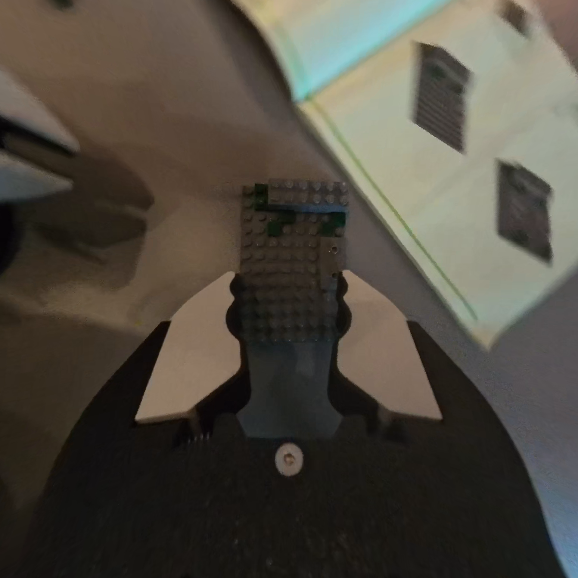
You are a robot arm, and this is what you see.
For this image, determine the depth of the surface at (96, 294). Use inches. Just the number.

6

how far behind the surface at (74, 265), depth-wise, is the surface at (571, 191) (inches)? Just the number.

1

distance from camera to the surface at (515, 352) (inches)? Just the number.

6

Give me the depth of the surface at (107, 52). Use inches. Just the number.

6

